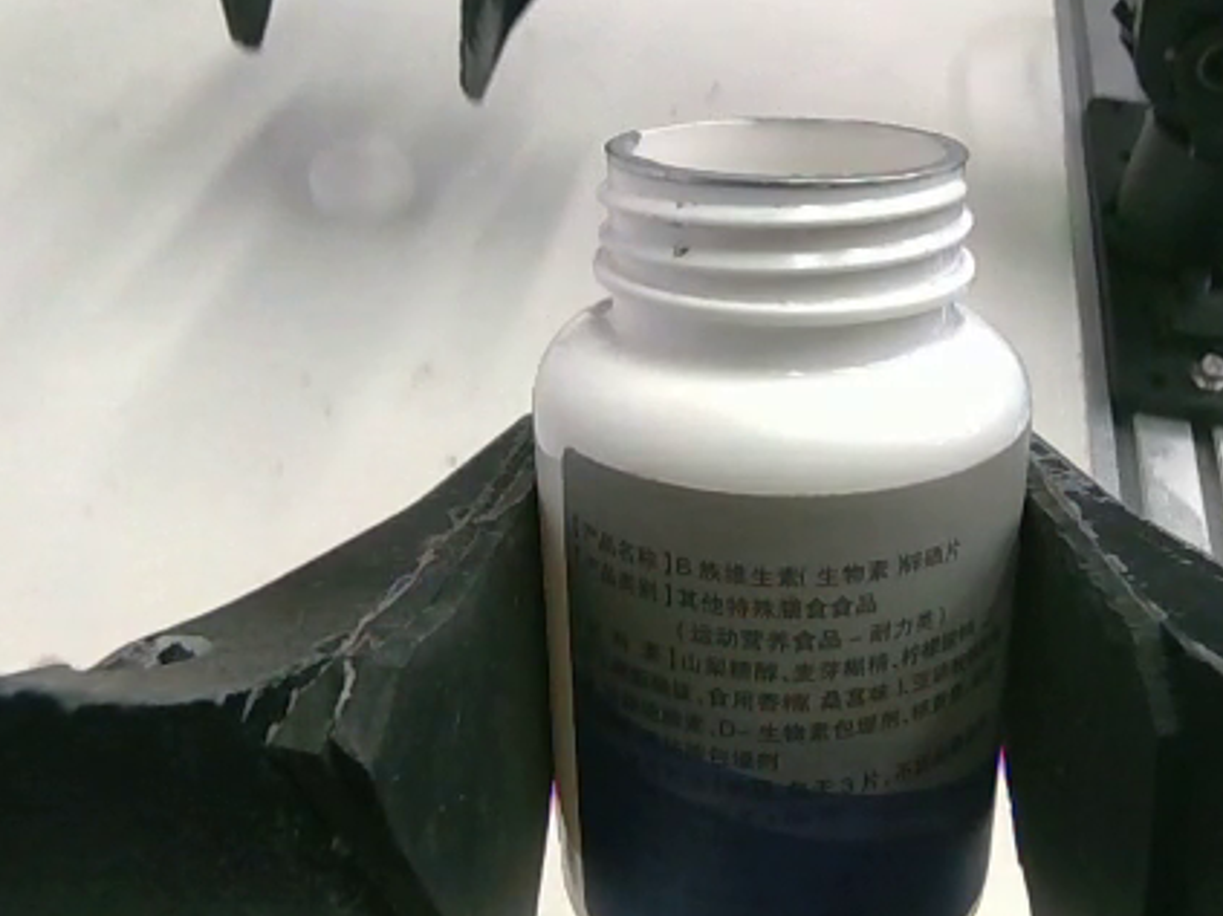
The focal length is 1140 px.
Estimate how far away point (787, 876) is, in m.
0.105
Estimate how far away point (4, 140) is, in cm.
46.1
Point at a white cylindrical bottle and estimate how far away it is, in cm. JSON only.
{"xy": [784, 426], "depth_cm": 9.3}
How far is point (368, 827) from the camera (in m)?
0.074
